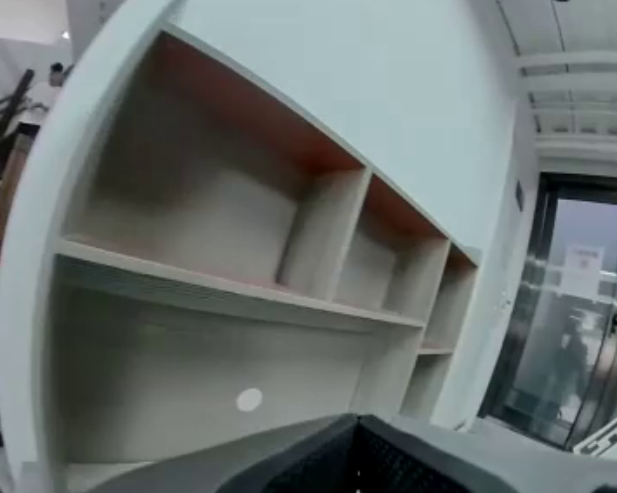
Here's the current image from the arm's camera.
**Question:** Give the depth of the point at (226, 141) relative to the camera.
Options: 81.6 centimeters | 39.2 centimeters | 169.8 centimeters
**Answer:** 39.2 centimeters

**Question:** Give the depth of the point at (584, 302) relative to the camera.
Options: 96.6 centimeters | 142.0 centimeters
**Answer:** 142.0 centimeters

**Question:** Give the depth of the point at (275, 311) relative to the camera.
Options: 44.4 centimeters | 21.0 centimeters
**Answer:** 44.4 centimeters

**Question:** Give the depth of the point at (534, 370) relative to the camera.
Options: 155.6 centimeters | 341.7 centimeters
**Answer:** 155.6 centimeters

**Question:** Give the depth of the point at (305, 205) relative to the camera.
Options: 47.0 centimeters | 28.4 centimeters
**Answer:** 47.0 centimeters

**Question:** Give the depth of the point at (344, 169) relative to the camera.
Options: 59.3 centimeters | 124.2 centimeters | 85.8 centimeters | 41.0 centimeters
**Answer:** 41.0 centimeters

